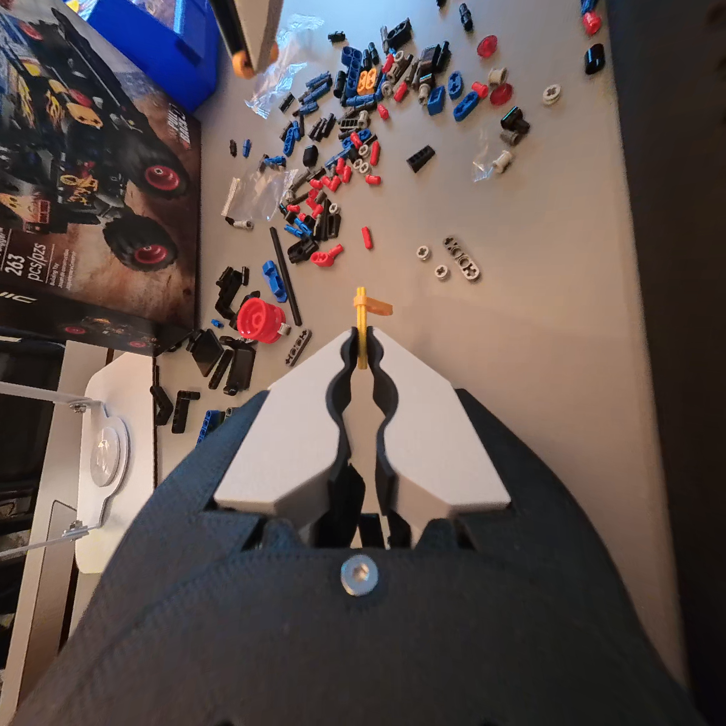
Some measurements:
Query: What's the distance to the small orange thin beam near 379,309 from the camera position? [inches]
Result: ~5.9 inches
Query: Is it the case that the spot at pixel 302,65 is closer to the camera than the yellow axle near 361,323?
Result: no
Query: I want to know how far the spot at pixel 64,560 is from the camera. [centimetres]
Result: ~36.3 centimetres
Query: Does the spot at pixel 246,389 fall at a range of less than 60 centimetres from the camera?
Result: yes
